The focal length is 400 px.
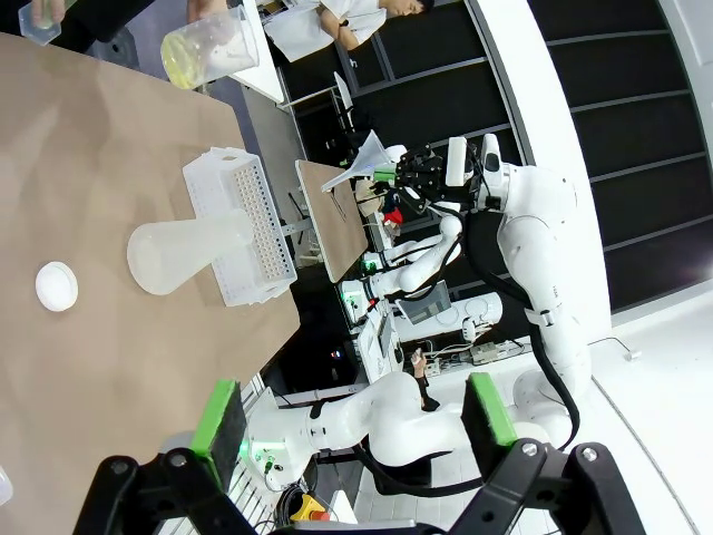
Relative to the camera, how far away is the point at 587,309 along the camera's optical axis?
164.14 inches

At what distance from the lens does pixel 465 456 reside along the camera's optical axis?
2.986 metres

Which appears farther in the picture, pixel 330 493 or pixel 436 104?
pixel 436 104

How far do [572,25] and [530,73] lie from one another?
0.883 meters

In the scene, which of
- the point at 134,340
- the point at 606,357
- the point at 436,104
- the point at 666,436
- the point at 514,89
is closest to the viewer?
the point at 134,340

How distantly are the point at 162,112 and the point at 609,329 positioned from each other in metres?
5.023

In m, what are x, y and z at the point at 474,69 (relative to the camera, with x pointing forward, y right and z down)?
(4.052, 1.350, -2.334)

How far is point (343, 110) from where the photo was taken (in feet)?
12.846

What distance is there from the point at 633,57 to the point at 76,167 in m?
5.330

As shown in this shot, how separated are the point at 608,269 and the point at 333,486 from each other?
378.7 centimetres

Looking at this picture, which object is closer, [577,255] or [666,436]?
[666,436]

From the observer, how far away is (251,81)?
1119 mm

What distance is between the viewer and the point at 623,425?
2573 millimetres

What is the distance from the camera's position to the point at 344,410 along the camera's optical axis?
0.832 metres

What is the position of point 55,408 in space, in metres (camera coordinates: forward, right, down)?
(0.311, -0.303, 0.134)

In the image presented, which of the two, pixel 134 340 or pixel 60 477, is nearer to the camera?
pixel 60 477

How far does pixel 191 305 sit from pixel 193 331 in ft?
0.136

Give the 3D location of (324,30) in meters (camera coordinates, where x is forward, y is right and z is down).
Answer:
(2.119, -0.184, -1.469)

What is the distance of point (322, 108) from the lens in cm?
430.5

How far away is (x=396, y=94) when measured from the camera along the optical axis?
4278 millimetres

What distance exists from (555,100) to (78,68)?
15.035 ft

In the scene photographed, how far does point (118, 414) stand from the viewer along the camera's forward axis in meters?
0.396

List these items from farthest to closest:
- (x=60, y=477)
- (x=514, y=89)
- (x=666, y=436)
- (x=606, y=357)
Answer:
(x=514, y=89), (x=606, y=357), (x=666, y=436), (x=60, y=477)
